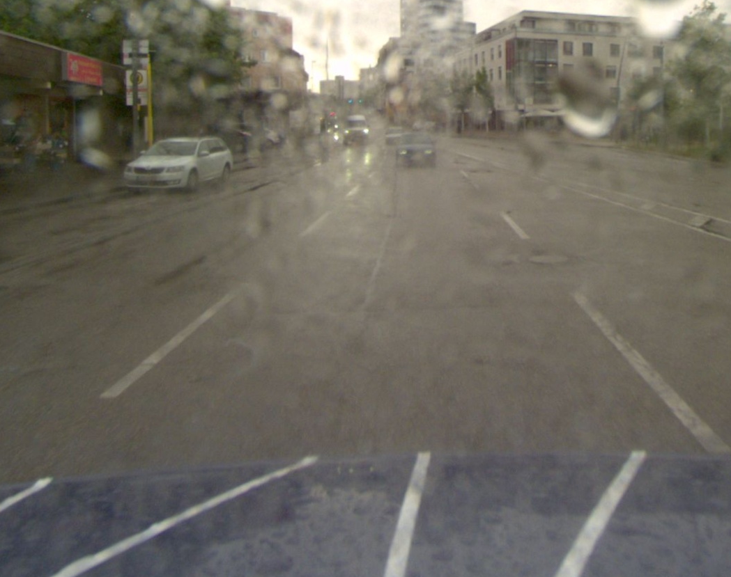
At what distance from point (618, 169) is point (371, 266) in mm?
16176

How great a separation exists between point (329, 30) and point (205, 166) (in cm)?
3547

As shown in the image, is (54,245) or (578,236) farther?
(54,245)

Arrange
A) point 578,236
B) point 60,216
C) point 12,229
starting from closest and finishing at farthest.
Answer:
point 578,236 < point 12,229 < point 60,216

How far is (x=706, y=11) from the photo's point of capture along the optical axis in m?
23.2

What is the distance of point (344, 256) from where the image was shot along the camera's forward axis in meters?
8.87

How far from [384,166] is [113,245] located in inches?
713

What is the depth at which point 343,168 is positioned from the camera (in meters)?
26.5

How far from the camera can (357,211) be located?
43.4 feet

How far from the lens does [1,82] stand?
19113 mm

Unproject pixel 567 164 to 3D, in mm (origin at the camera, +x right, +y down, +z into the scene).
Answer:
(8028, -4802, 23951)

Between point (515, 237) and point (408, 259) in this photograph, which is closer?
point (408, 259)

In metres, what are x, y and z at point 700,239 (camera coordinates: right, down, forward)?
(4.75, -0.66, 8.61)

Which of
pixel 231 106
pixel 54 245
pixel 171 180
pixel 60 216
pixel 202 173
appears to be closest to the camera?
pixel 54 245

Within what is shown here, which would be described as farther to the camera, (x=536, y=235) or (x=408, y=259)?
(x=536, y=235)

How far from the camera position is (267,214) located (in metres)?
13.7

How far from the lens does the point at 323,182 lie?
2079cm

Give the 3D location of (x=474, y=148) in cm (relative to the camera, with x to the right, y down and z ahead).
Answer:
(696, -875, 3861)

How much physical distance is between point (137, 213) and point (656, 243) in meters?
10.5

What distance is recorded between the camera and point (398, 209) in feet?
44.0

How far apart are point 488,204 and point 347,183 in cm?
742

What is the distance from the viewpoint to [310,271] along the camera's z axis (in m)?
8.07

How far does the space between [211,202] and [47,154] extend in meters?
12.2
